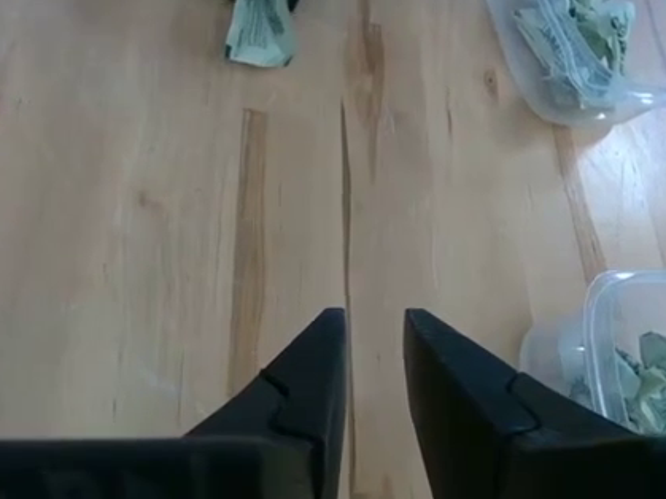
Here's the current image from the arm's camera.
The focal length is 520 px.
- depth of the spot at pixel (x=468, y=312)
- About 21.8 cm from the camera.
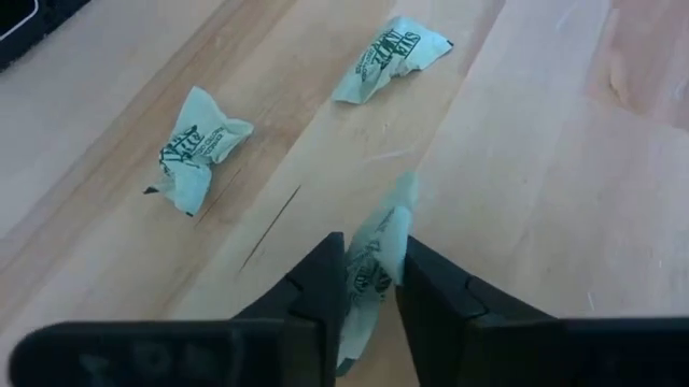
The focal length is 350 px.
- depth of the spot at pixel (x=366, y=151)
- About 13.3 cm from the camera.
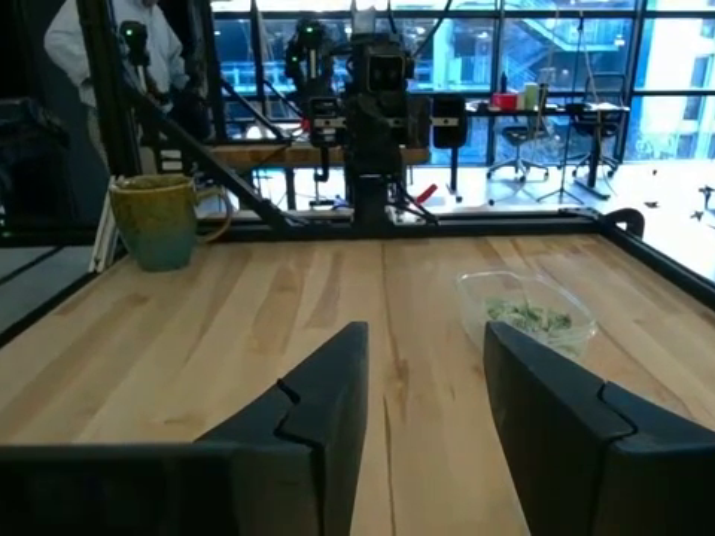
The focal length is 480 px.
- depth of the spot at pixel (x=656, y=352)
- About 42.7 cm from the camera.
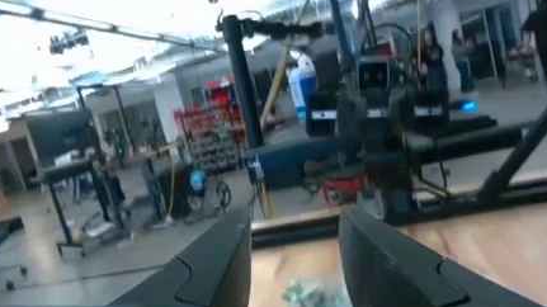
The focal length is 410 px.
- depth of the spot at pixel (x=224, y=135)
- About 356.3 cm from the camera.
